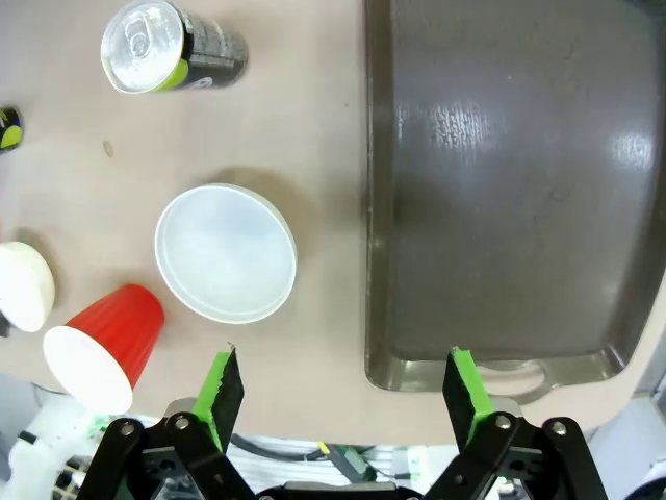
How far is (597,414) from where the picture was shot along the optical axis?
1.236 feet

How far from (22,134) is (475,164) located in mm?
445

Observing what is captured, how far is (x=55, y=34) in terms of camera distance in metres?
0.241

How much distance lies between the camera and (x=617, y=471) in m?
1.389

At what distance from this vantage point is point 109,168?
29.7cm

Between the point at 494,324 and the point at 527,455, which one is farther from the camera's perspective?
the point at 494,324

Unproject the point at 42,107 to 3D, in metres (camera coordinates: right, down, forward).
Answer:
(-0.297, -0.150, 0.274)

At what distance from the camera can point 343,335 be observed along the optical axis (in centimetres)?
35.0

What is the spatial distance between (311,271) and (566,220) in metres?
0.224

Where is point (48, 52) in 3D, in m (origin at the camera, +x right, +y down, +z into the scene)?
(-0.282, -0.199, 0.249)

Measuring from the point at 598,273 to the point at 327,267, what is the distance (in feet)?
0.830

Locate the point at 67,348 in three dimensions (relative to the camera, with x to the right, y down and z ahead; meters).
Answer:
(-0.228, 0.076, 0.255)

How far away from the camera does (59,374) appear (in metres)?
0.271

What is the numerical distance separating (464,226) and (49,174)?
40.4cm

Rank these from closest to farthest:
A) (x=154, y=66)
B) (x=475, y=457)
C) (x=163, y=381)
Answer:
(x=475, y=457) → (x=154, y=66) → (x=163, y=381)

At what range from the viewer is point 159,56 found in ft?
0.498

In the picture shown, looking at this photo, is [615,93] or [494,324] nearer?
[615,93]

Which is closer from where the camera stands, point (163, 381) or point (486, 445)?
point (486, 445)

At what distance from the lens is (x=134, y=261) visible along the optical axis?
337 millimetres

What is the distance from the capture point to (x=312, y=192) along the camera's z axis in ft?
0.959

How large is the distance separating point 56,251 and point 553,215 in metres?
0.500

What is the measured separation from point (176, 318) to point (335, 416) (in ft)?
0.671

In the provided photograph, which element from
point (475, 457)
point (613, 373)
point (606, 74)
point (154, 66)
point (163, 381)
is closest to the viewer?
point (475, 457)
